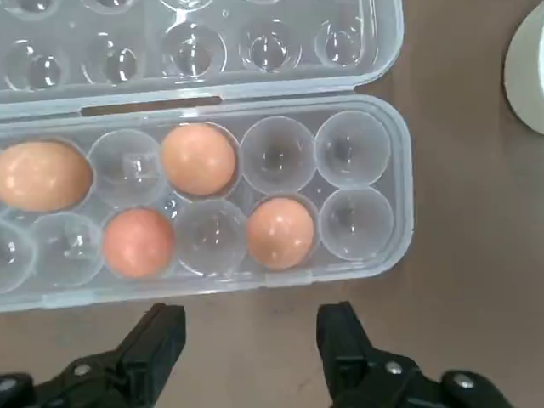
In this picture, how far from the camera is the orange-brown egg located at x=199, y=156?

approximately 185 millimeters

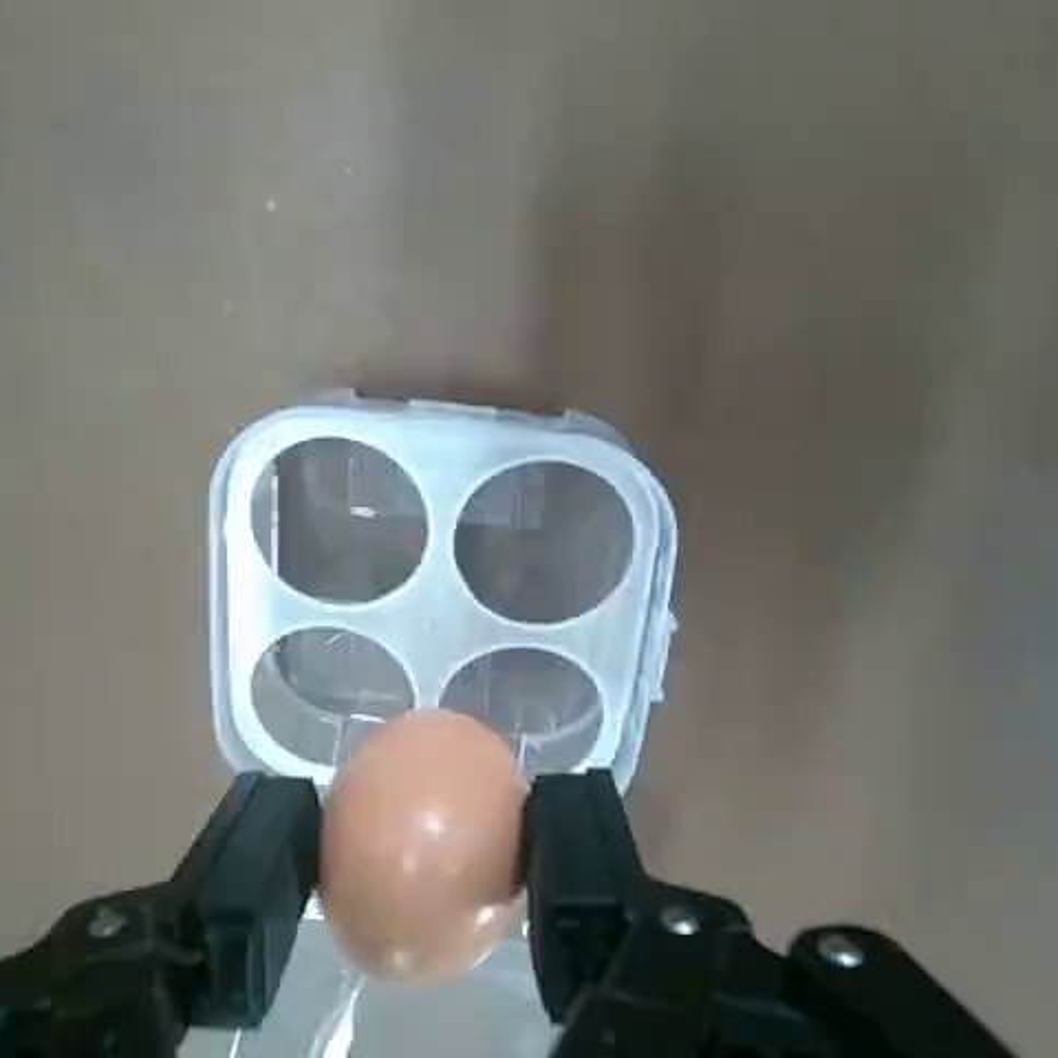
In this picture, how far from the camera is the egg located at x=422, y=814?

approximately 124 millimeters

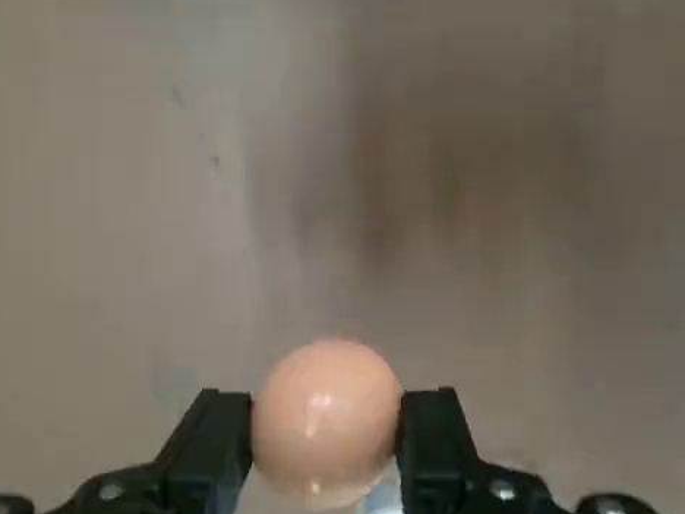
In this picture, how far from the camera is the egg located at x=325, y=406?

approximately 124 millimeters

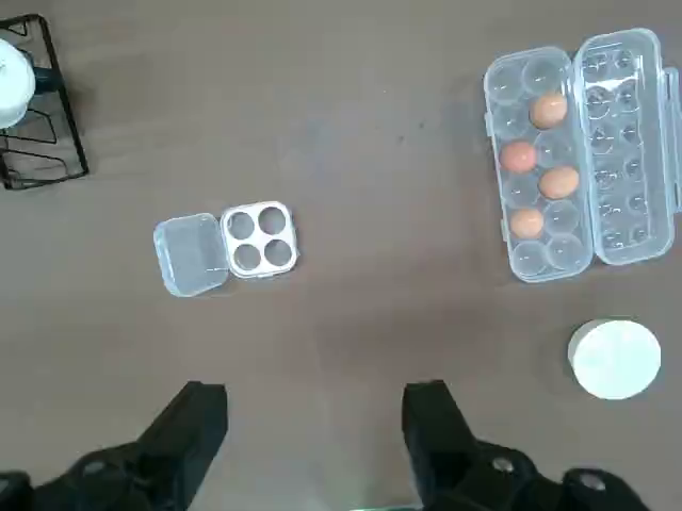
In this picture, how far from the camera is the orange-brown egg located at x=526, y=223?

approximately 545 millimeters

